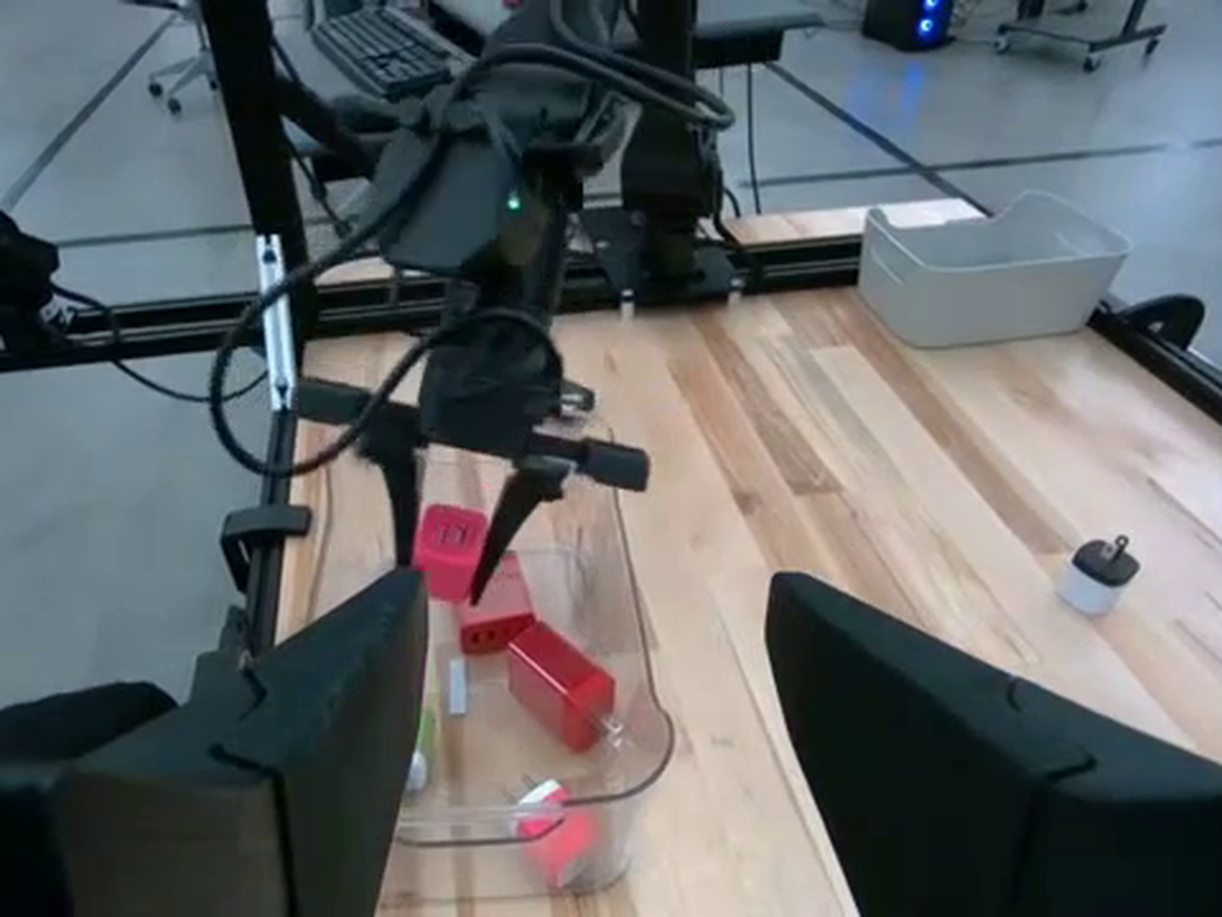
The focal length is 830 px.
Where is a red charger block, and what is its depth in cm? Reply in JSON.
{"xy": [563, 689], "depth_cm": 42.6}
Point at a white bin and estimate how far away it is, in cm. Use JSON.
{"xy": [999, 278], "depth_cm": 70.0}
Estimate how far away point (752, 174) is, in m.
3.388
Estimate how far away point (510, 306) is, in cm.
39.8
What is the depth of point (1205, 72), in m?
4.278
